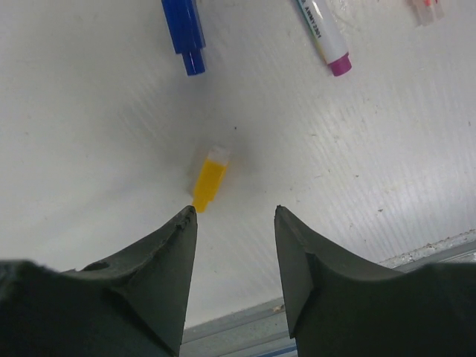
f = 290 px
If this photo were mirrored left-to-right, would the blue cap seen at (182, 18) then appear to the right of the pen seen at (331, 44)?
A: yes
B: no
-> A
Camera's view: is rightward or leftward the way to push the blue cap seen at (182, 18) so it ends up touching the pen seen at (331, 44)?
A: leftward
B: rightward
-> B
